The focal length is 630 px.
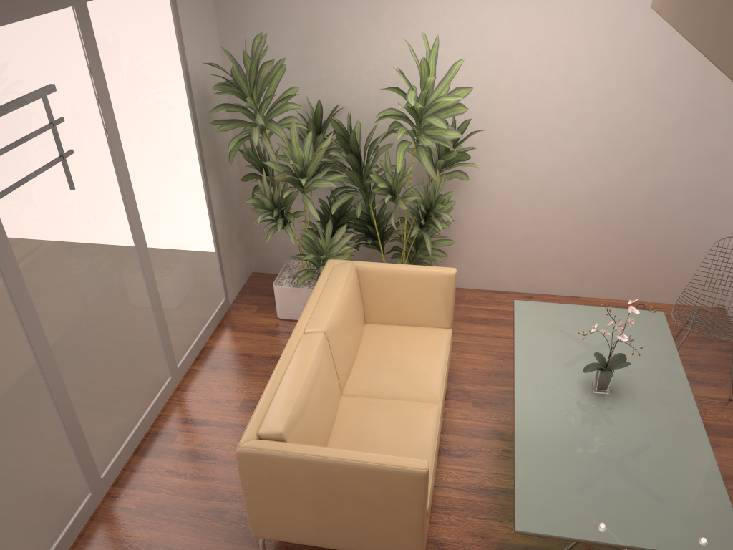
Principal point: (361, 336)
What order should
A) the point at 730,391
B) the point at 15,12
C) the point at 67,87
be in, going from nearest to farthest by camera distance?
1. the point at 15,12
2. the point at 67,87
3. the point at 730,391

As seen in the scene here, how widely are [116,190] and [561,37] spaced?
9.82 ft

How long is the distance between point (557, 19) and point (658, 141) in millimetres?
1106

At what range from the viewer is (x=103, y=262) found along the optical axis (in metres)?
3.41

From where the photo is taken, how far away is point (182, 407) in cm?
425

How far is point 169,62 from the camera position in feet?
12.8

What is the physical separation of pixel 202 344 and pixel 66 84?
7.10ft

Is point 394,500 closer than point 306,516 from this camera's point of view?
Yes

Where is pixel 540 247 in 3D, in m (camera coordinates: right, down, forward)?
(1.43, -0.71, 5.05)

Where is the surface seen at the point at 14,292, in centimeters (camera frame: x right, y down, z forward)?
(-152, -19, 277)

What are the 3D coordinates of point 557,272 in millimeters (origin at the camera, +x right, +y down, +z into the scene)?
(1591, -520, 5145)

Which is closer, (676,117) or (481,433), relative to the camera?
(481,433)

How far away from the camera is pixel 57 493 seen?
10.5 ft

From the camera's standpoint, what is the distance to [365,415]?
11.6ft

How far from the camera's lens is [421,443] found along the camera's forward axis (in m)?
3.31

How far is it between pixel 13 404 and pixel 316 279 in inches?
102

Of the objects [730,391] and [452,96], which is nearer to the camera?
[452,96]

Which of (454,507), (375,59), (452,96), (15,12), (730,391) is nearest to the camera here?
(15,12)

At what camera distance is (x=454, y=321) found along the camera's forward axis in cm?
499

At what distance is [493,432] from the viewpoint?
3.97 meters

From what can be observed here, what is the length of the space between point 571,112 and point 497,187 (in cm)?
73

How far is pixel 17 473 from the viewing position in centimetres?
290

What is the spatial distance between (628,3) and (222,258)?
10.9ft
